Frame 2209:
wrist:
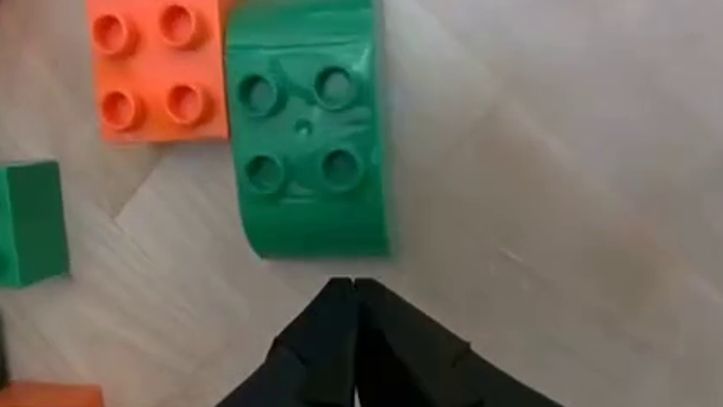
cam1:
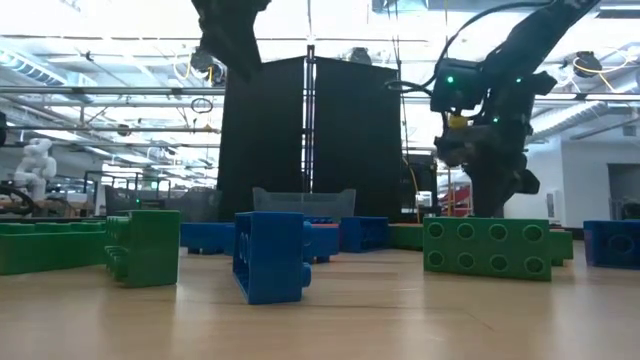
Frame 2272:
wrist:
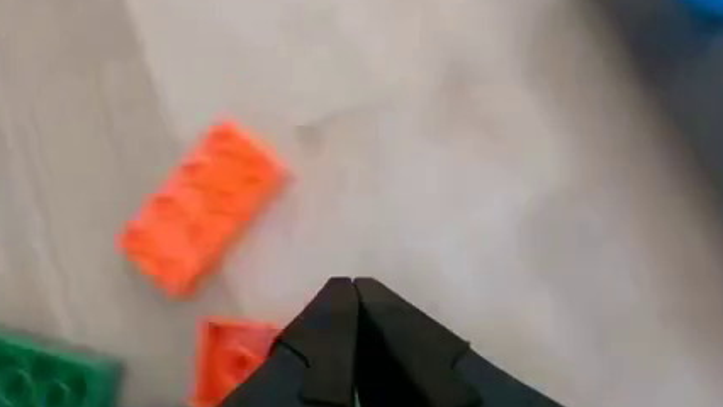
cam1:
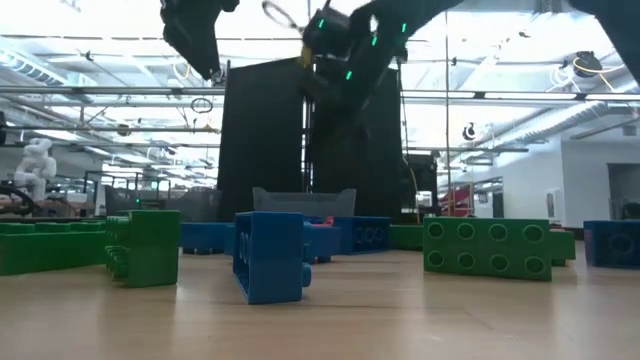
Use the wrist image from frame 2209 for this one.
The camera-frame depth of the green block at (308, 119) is 12 cm.
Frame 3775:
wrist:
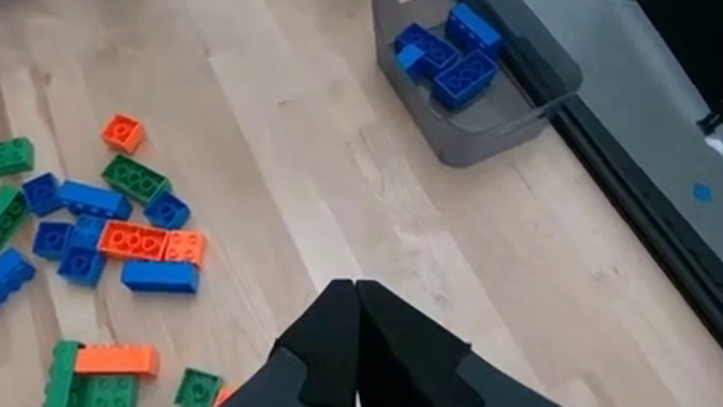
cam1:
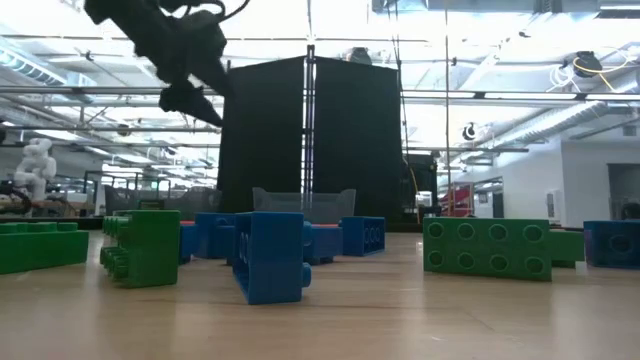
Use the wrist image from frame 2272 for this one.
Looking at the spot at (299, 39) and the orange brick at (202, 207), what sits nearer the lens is the orange brick at (202, 207).
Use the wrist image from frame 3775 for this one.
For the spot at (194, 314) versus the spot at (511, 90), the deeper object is the spot at (511, 90).
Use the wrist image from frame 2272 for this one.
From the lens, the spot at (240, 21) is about 24 cm away.
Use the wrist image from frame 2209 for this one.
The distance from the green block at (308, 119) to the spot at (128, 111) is 4 cm.
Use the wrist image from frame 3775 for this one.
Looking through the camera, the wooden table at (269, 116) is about 60 cm away.
